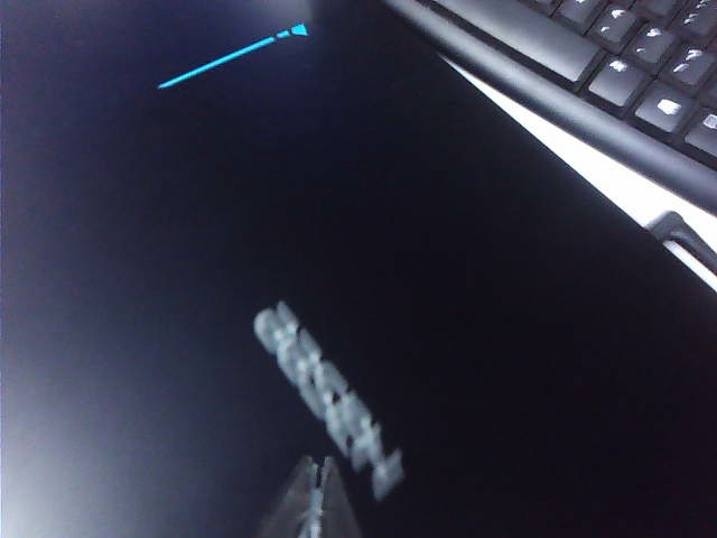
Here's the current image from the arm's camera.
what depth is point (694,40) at 8.6 inches
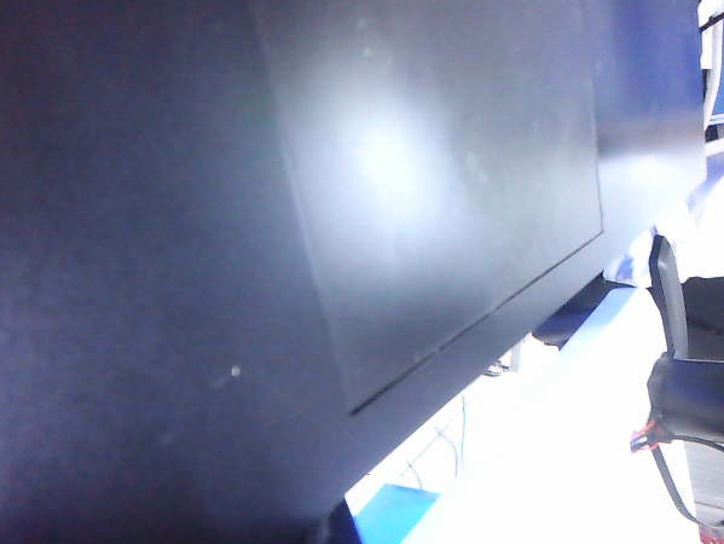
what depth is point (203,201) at 2.5 inches
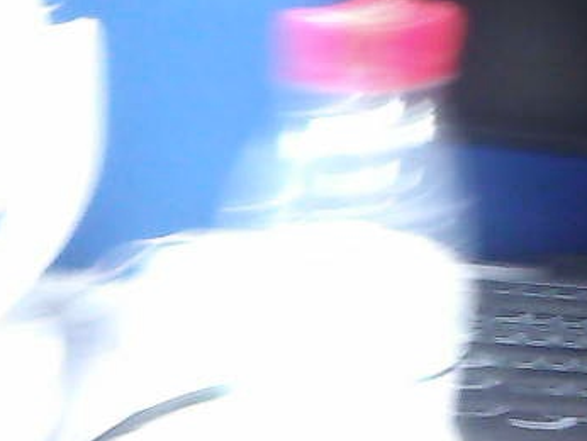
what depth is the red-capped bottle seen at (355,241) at 8.0 inches
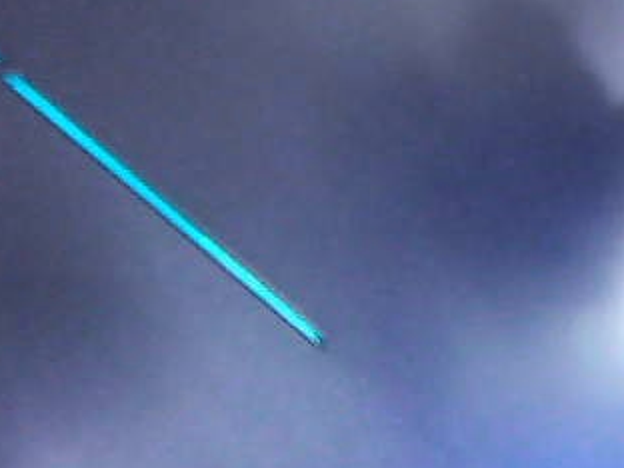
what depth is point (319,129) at 6.2 inches
